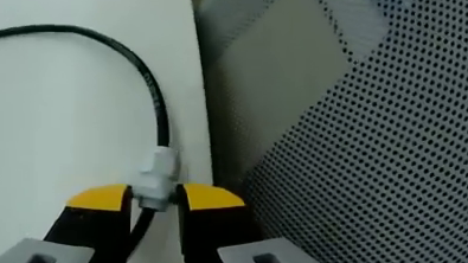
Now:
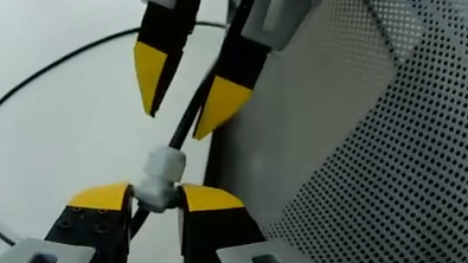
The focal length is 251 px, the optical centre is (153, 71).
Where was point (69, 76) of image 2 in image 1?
out of view
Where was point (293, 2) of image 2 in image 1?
moved
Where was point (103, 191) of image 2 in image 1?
on the gripper
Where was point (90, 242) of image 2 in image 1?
on the gripper
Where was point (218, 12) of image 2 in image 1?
out of view
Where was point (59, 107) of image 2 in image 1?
out of view
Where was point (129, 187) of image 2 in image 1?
on the gripper
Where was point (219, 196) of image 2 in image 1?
on the gripper
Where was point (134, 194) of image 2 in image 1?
on the gripper
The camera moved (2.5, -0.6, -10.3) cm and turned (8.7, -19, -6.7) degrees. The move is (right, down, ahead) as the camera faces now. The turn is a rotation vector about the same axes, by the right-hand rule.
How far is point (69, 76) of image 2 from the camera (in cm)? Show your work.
Match in image 1: out of view, so can't triangulate
Depth by eye: about 32.8 cm
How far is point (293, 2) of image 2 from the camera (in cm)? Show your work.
Match in image 1: it moved, so can't triangulate
Depth by eye: about 9.3 cm
